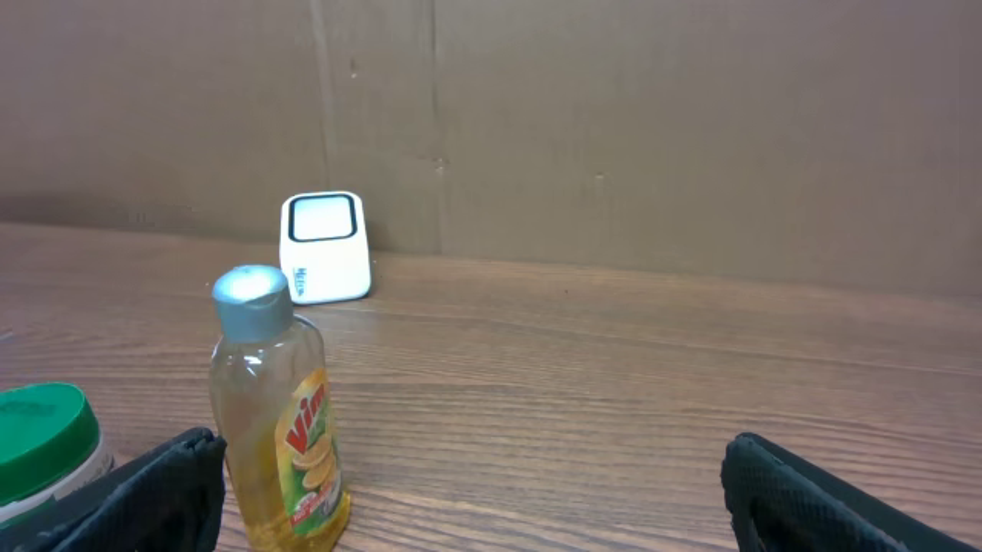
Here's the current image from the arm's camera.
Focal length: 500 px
Input: what sideways move puts the gripper in line with the yellow bottle?
Output: Probably 9.9 cm left.
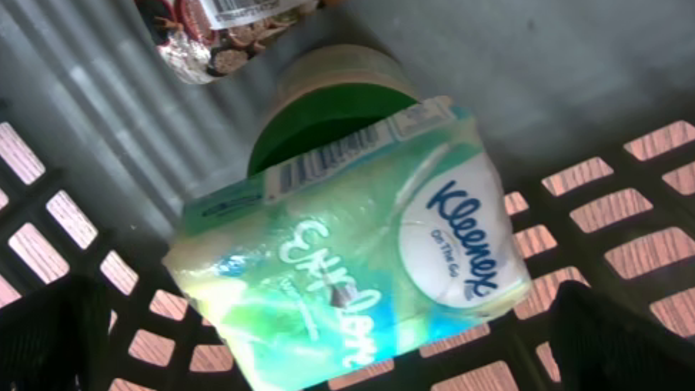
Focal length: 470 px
Input: what sideways move puts the gripper in line with the green-lidded jar?
Output: Probably 0.7 cm right.
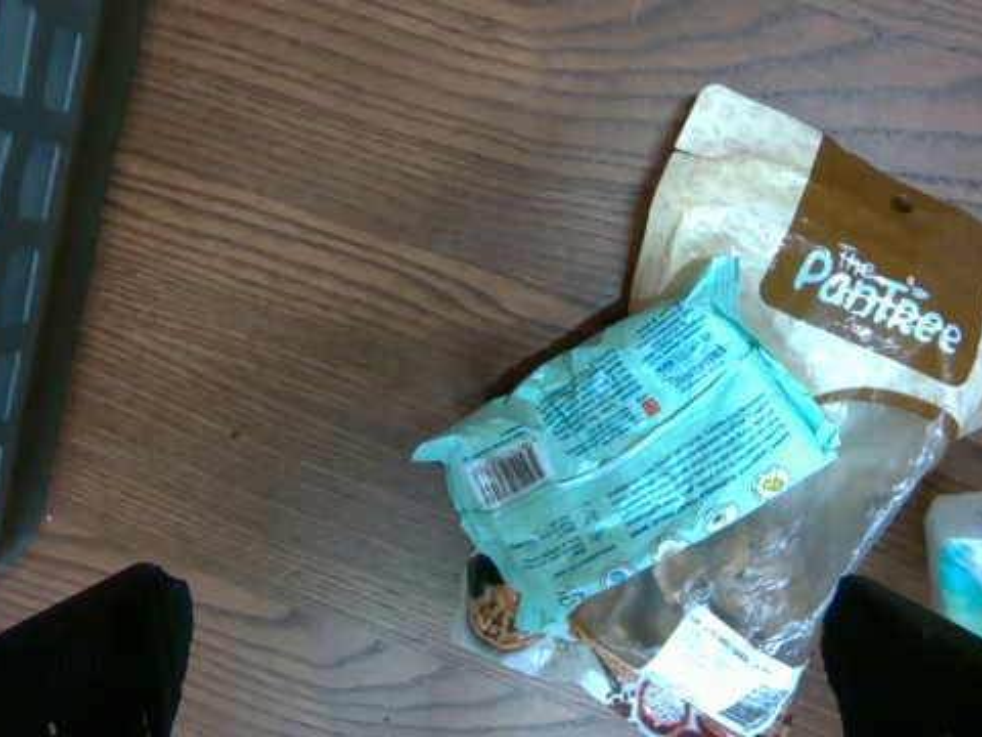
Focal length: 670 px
Input: what sideways move puts the gripper in line with the teal packet located at [657, 428]?
Output: Probably 5.2 cm right.
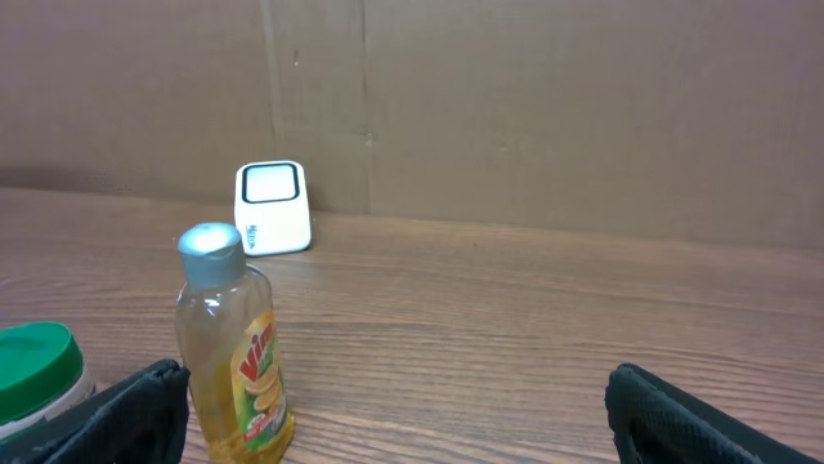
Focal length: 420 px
Input: what sideways move puts the gripper in line with the green-lidded jar located at [46, 384]?
Output: Probably 18.6 cm left.
